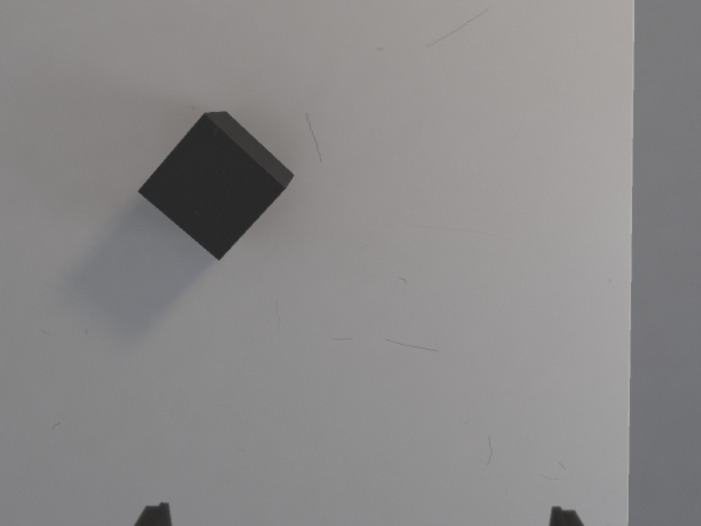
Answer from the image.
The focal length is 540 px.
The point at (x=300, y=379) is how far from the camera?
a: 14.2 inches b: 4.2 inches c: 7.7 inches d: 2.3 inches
a
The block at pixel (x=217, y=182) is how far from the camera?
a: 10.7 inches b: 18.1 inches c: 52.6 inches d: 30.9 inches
a
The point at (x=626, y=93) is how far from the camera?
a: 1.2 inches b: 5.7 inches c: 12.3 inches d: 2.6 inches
c
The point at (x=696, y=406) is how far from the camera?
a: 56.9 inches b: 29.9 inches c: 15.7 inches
a
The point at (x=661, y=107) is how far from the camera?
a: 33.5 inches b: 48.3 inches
b
